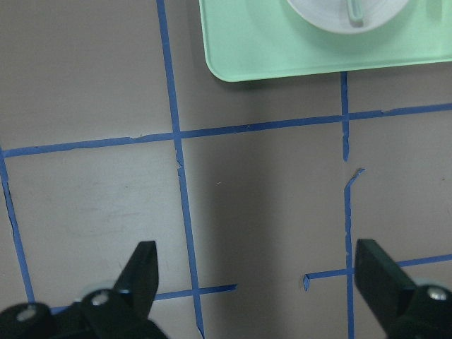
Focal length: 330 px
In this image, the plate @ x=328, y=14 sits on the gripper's right.
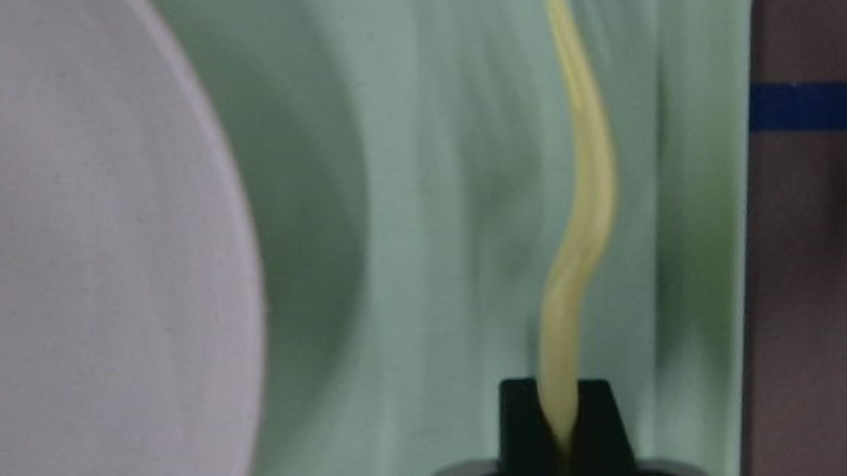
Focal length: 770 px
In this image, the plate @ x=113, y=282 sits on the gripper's left.
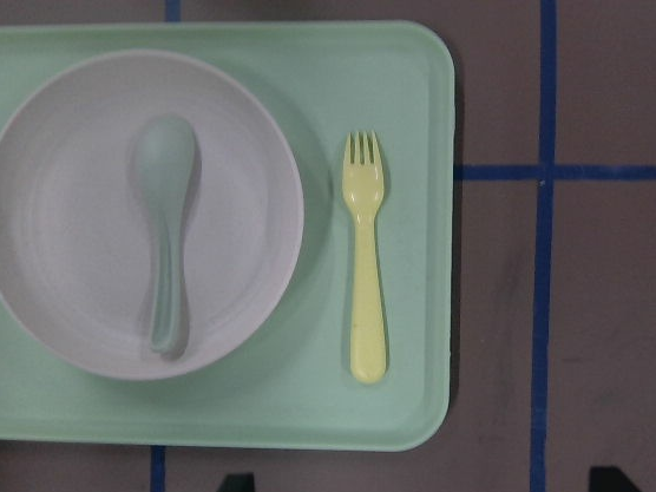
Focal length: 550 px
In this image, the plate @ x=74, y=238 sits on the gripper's left.
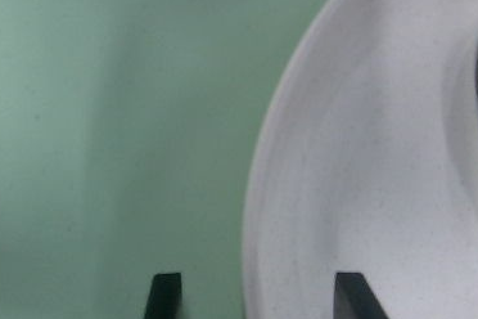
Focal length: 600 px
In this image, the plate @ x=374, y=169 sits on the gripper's right.
